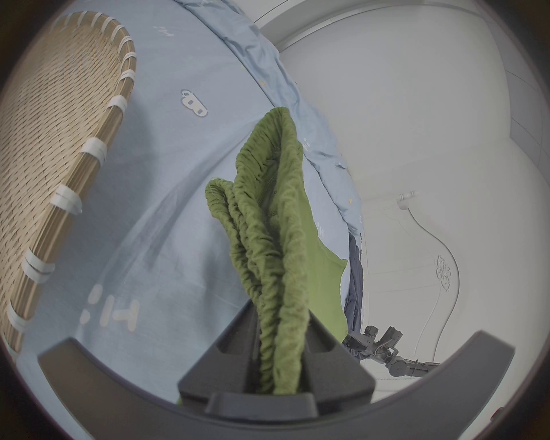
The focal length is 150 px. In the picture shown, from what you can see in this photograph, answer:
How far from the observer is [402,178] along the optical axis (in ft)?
3.875

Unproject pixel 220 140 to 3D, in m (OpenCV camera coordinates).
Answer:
(-0.076, -0.112, 0.187)

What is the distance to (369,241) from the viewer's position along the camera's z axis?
3.359 feet

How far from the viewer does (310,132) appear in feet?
1.464

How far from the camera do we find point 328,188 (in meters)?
0.565

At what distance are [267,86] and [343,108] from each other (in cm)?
114.5

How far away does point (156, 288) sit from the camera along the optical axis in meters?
0.096

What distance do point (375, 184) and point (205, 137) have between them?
5.532 ft

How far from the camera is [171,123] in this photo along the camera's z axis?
13.0cm

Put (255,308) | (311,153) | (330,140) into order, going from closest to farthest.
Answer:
1. (255,308)
2. (311,153)
3. (330,140)

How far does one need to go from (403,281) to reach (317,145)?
95.1 cm

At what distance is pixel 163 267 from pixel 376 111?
1686 mm

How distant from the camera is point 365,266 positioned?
0.942m

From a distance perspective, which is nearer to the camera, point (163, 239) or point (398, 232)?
point (163, 239)

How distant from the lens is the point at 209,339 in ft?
0.383

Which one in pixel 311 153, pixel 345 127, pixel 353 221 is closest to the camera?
pixel 311 153

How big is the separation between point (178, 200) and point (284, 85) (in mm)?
479

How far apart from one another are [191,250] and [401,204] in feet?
4.719

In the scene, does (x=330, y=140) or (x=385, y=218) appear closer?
(x=330, y=140)

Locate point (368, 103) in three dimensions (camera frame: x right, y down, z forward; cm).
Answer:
(82.3, -102.9, 96.1)

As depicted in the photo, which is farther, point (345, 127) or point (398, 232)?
point (345, 127)

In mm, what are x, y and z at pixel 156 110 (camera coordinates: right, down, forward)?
(-134, -124, 115)

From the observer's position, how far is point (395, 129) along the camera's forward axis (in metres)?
1.038
